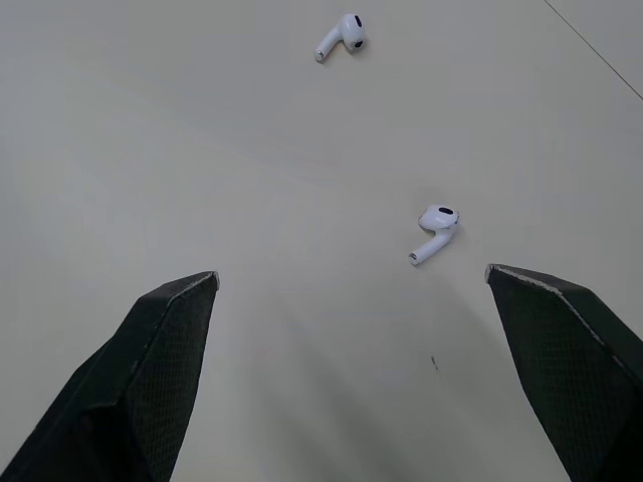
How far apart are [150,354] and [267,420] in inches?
3.63

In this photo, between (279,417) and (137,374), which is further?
(279,417)

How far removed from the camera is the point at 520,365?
0.087 m

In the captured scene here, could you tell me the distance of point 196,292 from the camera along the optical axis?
87 mm

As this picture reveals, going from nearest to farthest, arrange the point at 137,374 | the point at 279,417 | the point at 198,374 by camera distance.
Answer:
the point at 137,374
the point at 198,374
the point at 279,417

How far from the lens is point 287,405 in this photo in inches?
5.78

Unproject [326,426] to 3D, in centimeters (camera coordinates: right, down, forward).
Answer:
(0.1, 6.9, 14.8)

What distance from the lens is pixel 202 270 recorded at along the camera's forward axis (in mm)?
153

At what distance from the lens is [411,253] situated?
6.62 inches

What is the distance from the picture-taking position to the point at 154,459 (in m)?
0.064

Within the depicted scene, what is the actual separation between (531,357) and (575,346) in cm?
1.5

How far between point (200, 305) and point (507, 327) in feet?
0.238

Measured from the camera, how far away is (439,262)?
167 millimetres

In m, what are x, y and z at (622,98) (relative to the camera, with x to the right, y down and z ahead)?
(0.153, -0.075, 0.199)

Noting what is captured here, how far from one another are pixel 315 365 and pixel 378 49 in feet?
0.513

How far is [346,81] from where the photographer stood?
193 millimetres

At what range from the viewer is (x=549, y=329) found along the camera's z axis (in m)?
0.076

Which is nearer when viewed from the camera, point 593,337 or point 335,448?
point 593,337

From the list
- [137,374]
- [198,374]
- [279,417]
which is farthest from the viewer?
[279,417]

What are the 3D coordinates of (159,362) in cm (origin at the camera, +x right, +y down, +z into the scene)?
(-2.8, 2.0, 6.6)

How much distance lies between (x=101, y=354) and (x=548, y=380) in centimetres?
8.1

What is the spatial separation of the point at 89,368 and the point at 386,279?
0.121 metres

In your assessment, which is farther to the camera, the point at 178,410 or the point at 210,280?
the point at 210,280
